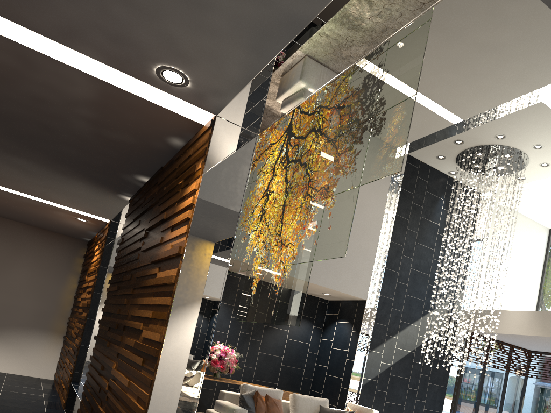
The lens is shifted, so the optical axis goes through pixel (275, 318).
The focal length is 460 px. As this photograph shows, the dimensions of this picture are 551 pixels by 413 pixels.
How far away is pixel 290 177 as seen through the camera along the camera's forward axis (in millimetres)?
4683

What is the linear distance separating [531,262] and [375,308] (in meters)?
5.02

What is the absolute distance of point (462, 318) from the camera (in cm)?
859

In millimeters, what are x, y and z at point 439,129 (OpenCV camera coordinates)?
(2941, -3375, 8300)

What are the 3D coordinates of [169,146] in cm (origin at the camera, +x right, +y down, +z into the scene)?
(-83, -134, 363)

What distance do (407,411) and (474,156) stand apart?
17.2ft

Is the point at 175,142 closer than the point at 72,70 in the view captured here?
No

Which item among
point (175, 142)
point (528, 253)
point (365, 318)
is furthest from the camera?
point (528, 253)

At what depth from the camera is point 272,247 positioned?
15.4ft

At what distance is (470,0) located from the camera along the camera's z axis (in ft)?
17.9

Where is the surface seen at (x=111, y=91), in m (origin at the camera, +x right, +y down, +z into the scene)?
(-1.04, -1.44, 2.94)

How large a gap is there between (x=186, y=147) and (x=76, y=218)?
4.45 metres

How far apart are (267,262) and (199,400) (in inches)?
192

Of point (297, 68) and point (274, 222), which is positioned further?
point (274, 222)

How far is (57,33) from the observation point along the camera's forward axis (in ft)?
8.05

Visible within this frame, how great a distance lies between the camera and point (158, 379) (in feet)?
9.34

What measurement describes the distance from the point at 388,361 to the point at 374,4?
8069 millimetres

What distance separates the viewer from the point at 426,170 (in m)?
9.69

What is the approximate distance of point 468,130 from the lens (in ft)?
26.8

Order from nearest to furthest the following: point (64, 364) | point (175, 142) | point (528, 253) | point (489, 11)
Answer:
point (175, 142), point (489, 11), point (64, 364), point (528, 253)

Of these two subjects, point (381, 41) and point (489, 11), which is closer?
point (381, 41)

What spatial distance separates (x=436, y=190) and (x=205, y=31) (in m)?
8.62

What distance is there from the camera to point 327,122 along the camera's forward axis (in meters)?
4.25
